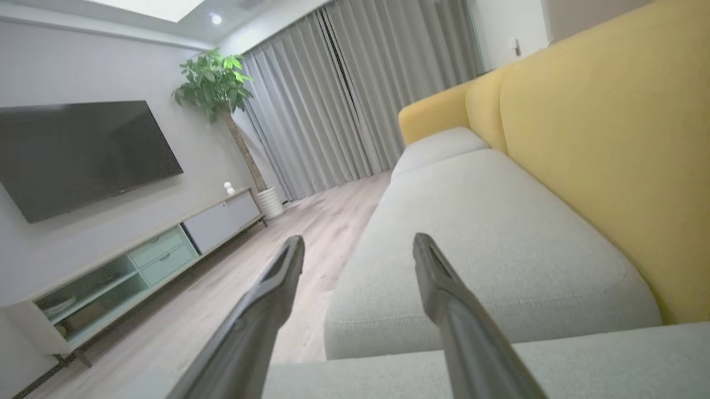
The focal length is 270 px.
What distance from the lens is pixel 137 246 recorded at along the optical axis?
1.87 m

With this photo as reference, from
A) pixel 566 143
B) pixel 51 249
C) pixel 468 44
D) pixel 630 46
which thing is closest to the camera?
pixel 630 46

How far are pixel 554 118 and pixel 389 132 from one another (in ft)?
9.49

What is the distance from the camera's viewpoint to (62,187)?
1700 mm

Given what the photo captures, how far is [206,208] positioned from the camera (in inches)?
94.72

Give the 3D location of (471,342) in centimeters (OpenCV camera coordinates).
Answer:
(2.8, 2.9, 6.5)

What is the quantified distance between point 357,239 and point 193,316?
1088 mm

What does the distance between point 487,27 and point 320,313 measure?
2.64 metres

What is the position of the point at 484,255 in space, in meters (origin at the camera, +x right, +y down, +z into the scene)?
(0.237, 0.063, 0.502)

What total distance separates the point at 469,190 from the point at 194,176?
2.80 m

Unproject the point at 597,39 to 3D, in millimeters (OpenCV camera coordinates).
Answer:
(444, -334, 475)

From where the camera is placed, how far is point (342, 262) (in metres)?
1.54

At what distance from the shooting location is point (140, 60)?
2.49 meters

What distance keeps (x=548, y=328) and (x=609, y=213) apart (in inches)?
10.33

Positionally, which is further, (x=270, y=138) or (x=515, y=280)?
(x=270, y=138)

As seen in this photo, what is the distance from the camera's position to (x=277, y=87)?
3548 millimetres

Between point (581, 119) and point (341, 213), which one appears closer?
point (581, 119)

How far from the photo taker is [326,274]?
1489mm

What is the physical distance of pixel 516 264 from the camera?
1.506 feet

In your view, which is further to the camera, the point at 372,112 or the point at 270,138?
the point at 270,138

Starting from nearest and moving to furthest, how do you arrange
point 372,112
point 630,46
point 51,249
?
point 630,46 → point 51,249 → point 372,112

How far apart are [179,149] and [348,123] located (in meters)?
1.93

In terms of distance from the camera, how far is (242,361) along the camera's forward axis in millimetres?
62
